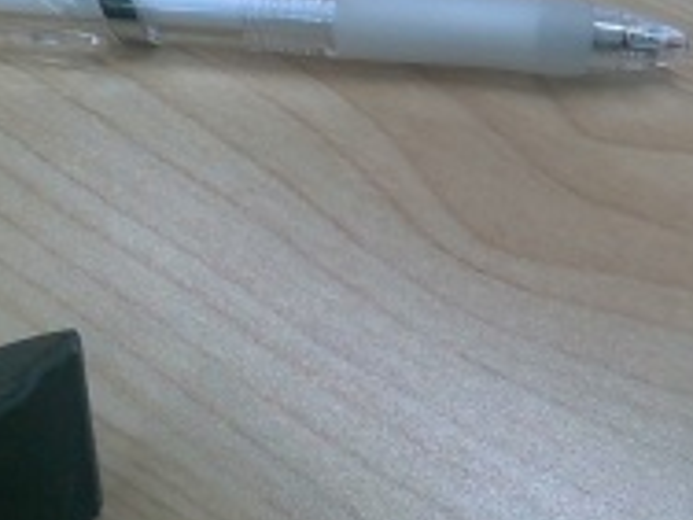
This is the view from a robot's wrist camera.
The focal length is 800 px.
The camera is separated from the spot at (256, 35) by 12.8 cm.
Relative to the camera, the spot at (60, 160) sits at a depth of 12.5 cm.
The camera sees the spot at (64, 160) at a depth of 12.5 cm.
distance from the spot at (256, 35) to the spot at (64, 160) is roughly 3.5 cm
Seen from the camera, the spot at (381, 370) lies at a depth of 10.5 cm.
